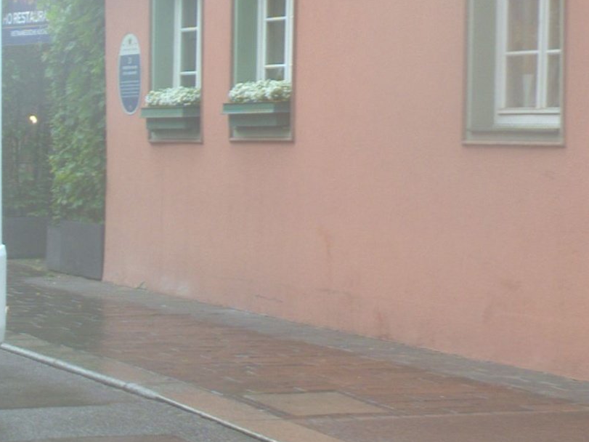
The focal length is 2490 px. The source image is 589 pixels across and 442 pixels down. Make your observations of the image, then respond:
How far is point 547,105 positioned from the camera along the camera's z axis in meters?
14.7

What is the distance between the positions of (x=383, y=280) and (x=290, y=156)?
1.69 metres

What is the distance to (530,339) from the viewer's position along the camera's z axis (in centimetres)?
1419

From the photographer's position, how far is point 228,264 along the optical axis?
18.1 m

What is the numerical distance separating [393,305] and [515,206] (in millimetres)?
1640

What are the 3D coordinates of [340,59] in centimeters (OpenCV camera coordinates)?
(31, -106, 1642)

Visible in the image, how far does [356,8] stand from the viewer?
16248 millimetres

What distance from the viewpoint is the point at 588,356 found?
13611 mm

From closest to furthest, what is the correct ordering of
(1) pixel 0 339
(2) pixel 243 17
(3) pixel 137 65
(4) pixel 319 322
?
(1) pixel 0 339, (4) pixel 319 322, (2) pixel 243 17, (3) pixel 137 65

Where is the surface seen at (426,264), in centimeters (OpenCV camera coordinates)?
(81, 27, 1534)

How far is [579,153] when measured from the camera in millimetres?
13742

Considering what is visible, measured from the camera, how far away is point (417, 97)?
15.4 m

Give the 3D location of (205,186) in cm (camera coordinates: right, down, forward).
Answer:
(-67, -26, 1864)

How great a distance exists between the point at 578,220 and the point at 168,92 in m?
6.27

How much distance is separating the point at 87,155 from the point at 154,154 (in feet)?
4.64

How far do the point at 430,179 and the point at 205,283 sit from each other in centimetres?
376

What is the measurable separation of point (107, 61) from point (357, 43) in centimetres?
485

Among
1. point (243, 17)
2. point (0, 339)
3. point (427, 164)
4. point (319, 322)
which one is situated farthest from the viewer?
point (243, 17)

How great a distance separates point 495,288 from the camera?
47.5ft

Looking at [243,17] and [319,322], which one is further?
[243,17]

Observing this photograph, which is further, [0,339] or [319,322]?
[319,322]

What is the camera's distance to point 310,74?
17291mm
